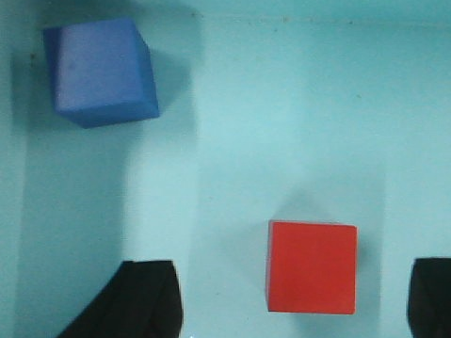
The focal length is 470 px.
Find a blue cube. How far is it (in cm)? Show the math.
Position in the image: (101, 72)
Edge pixels: (93, 22), (108, 124)
Span in pixels = sqrt((108 - 93)^2 + (124 - 22)^2) = 103 px
Actual span ≈ 4.5 cm
Depth = focal length * actual span / span in pixels = 470 * 4.5 / 103 = 20.5 cm
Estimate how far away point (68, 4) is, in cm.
22.1
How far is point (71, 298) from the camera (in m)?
0.214
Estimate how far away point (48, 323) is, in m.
0.213
